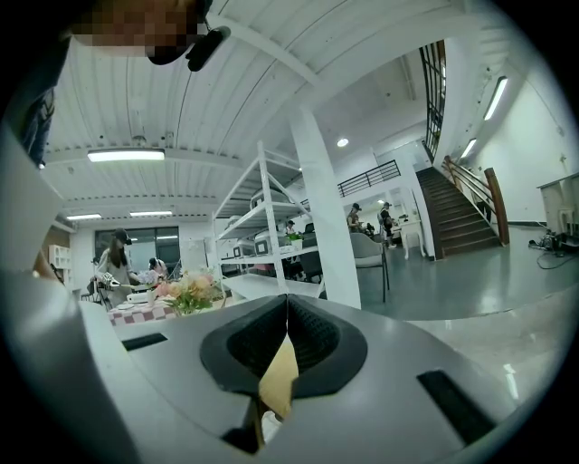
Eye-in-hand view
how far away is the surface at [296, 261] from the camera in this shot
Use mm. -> approx. 2337mm
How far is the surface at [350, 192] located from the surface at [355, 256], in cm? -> approx. 596.9cm
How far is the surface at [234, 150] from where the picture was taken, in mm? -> approx. 2132mm
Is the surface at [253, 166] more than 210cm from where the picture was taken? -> no
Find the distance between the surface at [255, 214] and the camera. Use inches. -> approx. 44.9in
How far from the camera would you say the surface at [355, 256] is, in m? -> approx. 1.327m
